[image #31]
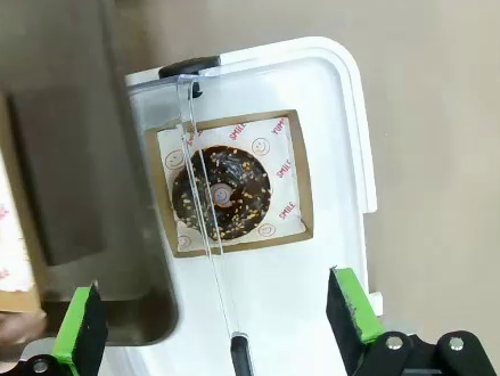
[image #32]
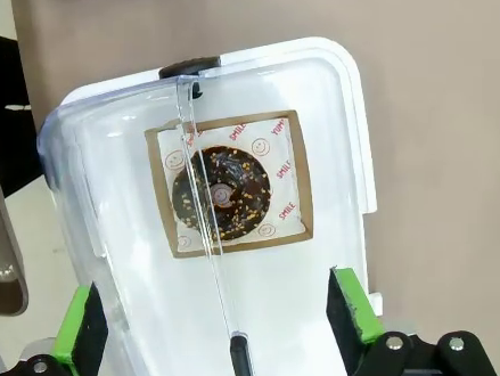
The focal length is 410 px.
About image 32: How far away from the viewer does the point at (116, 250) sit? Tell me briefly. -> 43.2 centimeters, roughly.
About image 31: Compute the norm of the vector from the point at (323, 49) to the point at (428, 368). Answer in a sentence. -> I'd say 32.3 centimeters.
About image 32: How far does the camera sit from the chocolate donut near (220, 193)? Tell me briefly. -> About 39.3 centimeters.
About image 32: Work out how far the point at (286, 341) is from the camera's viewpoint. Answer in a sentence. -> That's 47.1 centimeters.
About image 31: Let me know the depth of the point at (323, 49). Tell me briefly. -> Roughly 36.5 centimeters.
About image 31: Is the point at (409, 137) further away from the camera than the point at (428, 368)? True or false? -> True
